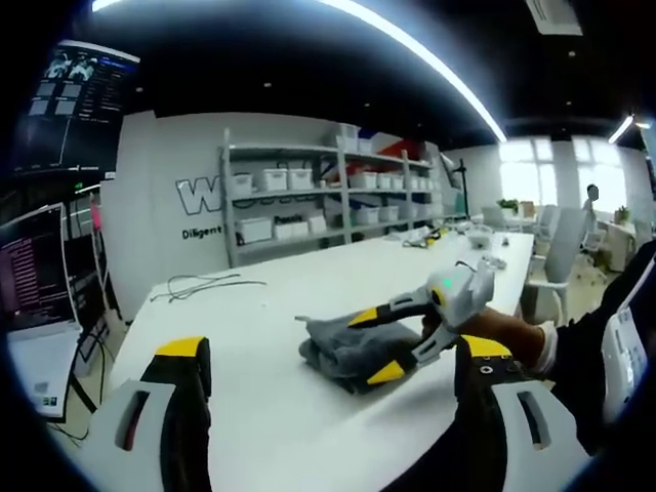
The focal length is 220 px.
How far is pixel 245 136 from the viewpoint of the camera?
262.7cm

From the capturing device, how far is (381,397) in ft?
0.878

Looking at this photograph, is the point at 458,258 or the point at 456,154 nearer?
the point at 458,258

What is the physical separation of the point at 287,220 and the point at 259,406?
9.715ft

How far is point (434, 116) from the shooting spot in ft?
11.331

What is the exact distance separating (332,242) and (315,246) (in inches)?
12.78

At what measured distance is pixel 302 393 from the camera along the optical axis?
0.955 ft

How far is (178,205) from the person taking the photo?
2201 mm

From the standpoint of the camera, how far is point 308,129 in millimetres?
3184

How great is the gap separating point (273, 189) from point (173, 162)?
4.751 feet

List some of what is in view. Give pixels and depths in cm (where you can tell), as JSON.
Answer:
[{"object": "loose dark cable", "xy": [200, 284]}, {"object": "folded grey towel", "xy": [343, 344]}, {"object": "long white table", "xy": [306, 297], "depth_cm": 69.1}]

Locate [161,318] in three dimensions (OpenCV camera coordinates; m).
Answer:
(-0.563, 0.242, 0.527)

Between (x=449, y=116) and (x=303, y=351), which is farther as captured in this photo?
(x=449, y=116)

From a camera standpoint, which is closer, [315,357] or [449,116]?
[315,357]

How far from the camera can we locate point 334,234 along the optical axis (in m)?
2.905

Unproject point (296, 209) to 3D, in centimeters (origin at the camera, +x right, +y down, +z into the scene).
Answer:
(-52.1, -52.3, 317.7)

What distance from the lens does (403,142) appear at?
15.202ft

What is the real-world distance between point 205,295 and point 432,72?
3489mm
